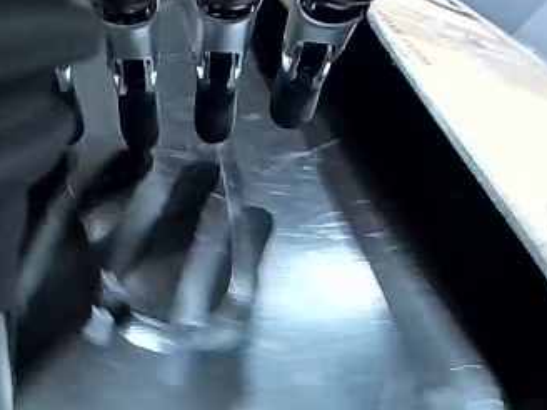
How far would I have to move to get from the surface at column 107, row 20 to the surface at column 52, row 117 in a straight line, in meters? Roughly 0.080 m.
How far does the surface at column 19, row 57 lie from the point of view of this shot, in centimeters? Roughly 5.6 cm.
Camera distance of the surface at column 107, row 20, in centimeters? Roughly 13.5 cm.
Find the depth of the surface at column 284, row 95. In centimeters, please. Roughly 16.4 cm.
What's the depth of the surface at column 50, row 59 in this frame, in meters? Roughly 0.061 m.
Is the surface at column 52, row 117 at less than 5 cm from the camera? No.
